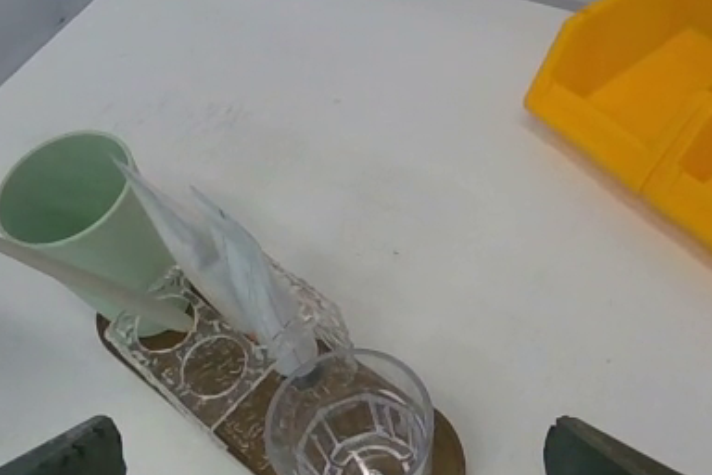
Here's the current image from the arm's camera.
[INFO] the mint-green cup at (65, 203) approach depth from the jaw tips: 28.9 cm
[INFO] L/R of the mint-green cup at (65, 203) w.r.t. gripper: left
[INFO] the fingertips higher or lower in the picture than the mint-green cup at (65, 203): lower
